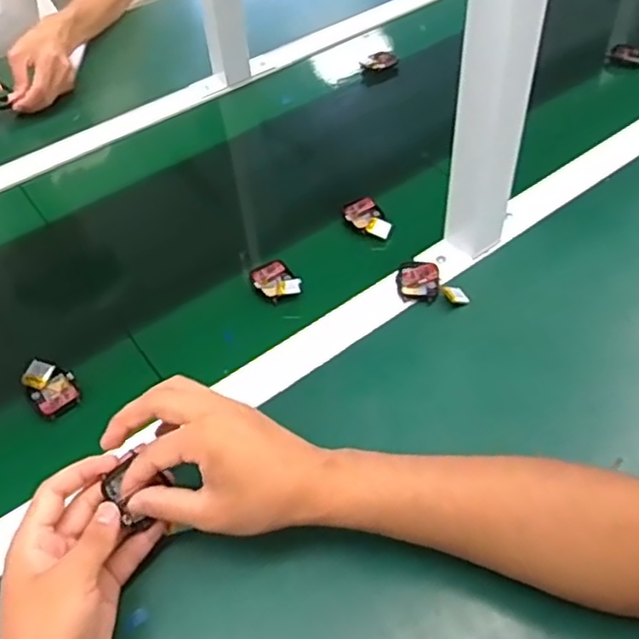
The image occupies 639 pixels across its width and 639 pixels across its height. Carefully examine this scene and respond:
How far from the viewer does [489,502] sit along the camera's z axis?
0.394 metres

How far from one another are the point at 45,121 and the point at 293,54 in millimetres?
340

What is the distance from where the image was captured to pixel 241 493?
39.6cm

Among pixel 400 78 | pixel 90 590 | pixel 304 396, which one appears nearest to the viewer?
pixel 90 590

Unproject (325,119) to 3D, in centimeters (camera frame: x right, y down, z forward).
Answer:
(0.8, -27.9, 89.4)

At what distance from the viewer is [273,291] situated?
1.943 feet

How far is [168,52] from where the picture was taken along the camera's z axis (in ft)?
3.219

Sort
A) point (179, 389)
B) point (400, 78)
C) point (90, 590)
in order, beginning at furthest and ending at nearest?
point (400, 78), point (179, 389), point (90, 590)

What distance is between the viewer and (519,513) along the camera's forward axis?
391mm

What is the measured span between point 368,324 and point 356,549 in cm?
19.6

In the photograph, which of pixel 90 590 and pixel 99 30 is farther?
pixel 99 30

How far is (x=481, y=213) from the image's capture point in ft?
1.916

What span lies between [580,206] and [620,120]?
322 millimetres

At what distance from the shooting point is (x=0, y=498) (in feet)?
1.774

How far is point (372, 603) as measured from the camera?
1.393 feet

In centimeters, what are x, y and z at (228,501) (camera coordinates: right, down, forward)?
(-5.5, 10.9, 39.7)

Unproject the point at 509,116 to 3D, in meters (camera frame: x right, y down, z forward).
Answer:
(0.149, -0.159, 0.507)

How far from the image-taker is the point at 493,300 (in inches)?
23.37

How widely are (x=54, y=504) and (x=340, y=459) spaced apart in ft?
0.593

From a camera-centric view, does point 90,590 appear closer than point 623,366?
Yes

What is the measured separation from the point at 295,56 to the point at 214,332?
451mm

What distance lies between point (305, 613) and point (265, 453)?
0.357 feet

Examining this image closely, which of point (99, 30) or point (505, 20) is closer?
point (505, 20)
